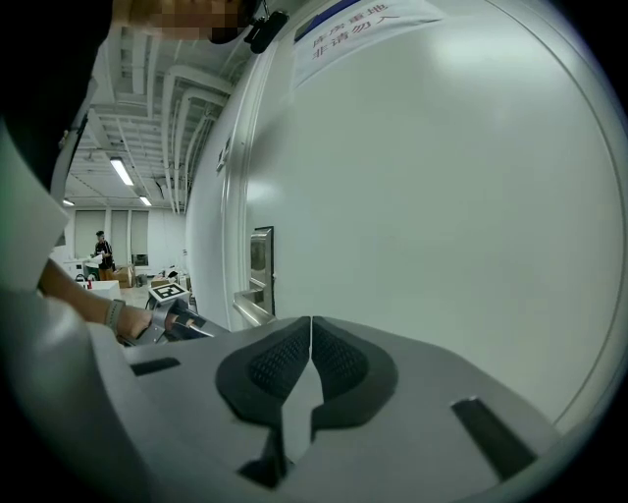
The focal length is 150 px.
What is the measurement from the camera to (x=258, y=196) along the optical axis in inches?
11.40

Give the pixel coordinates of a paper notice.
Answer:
(363, 24)

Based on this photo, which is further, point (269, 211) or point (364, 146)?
point (269, 211)

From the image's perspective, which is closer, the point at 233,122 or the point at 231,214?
the point at 231,214

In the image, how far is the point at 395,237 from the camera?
11.8 cm

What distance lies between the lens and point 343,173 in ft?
0.503

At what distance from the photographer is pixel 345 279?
15.4cm

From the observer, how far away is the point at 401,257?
0.115m

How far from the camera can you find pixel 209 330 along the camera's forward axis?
0.188 meters

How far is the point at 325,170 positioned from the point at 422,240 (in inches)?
5.23

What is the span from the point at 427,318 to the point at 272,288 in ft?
0.742

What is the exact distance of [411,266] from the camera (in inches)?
4.29

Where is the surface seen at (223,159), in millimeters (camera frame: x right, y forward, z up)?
(-363, 495, 344)

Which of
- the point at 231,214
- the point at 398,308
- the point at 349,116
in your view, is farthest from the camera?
the point at 231,214

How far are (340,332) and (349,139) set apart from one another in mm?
186

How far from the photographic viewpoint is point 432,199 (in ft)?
0.315

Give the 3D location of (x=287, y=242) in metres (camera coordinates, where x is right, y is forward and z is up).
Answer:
(-0.038, 0.222, 0.004)
